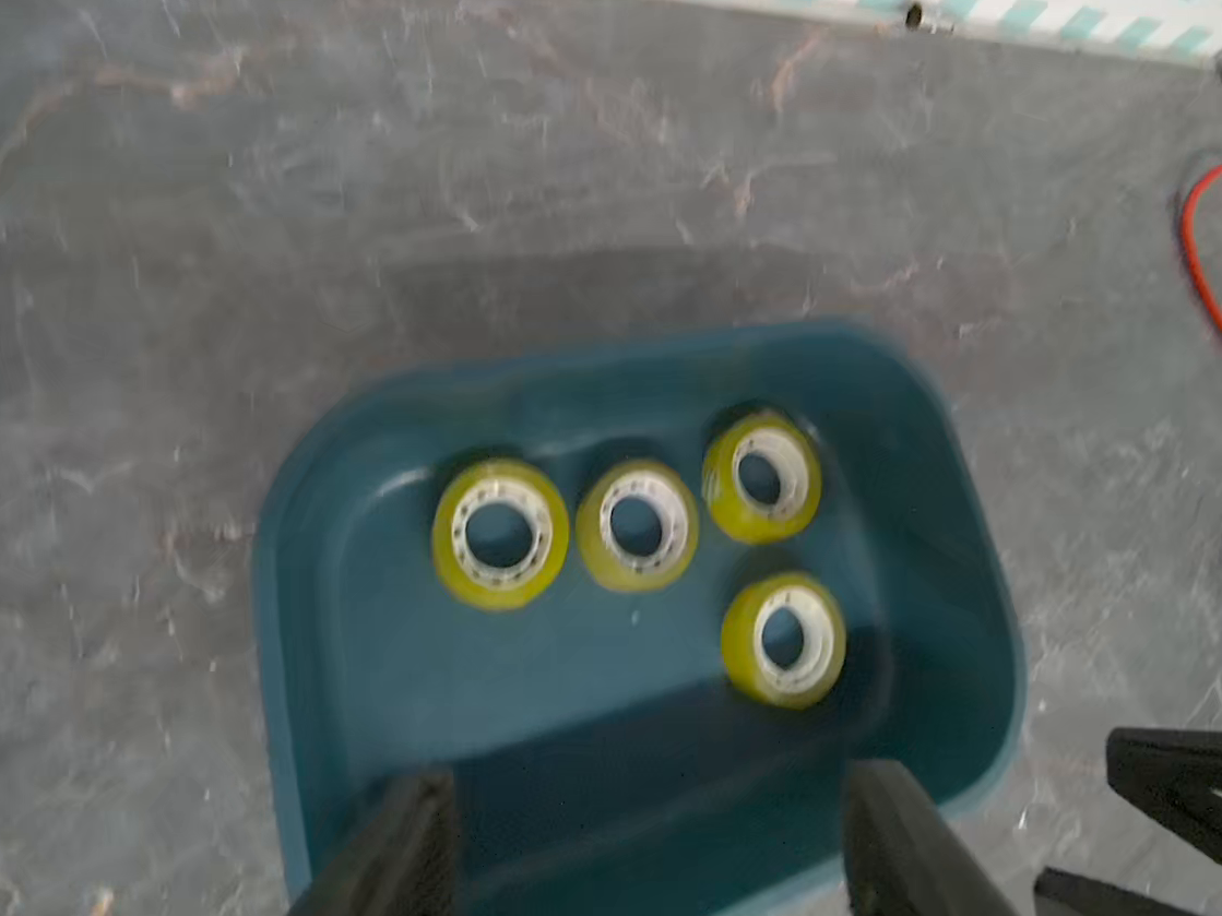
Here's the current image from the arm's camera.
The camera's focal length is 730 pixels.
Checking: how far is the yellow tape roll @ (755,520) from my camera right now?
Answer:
30.3 cm
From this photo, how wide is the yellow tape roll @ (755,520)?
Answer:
5.3 cm
